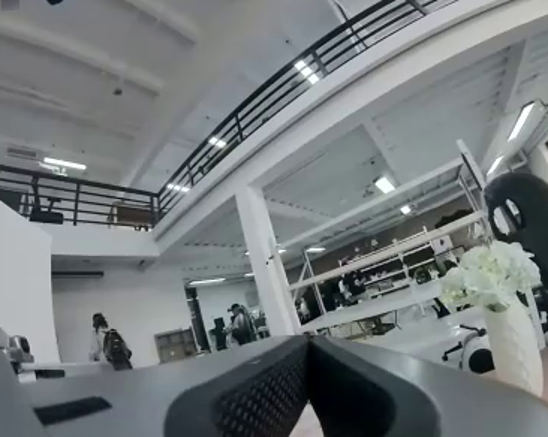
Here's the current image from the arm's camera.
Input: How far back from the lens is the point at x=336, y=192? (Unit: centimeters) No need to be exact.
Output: 388 centimeters
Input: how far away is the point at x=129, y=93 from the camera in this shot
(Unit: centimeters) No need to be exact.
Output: 426 centimeters
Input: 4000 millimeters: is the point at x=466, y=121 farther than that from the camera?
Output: No
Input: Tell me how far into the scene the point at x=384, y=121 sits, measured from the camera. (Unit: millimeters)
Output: 2277 millimeters
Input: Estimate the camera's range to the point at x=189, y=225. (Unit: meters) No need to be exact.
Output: 3.32 meters
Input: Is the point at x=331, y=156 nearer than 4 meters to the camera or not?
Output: Yes
